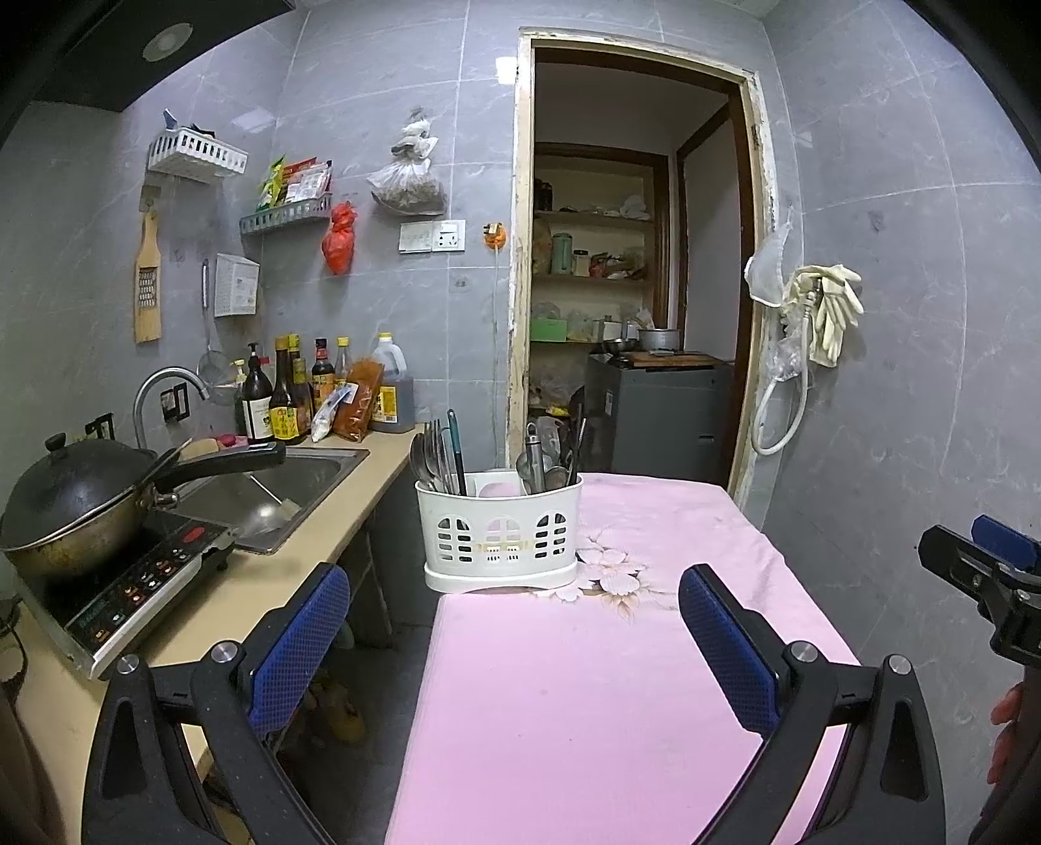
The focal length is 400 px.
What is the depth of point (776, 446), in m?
0.96
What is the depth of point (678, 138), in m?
1.58
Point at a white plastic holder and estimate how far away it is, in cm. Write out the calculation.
Location: (507, 541)
Edge pixels: (424, 534), (578, 526)
Apparent size = sqrt((578 - 424)^2 + (534 - 526)^2) = 154 px
Physical size ≈ 17.5 cm
Distance = focal length * physical size / apparent size = 400 * 17.5 / 154 = 45.5 cm
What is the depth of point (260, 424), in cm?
84.9
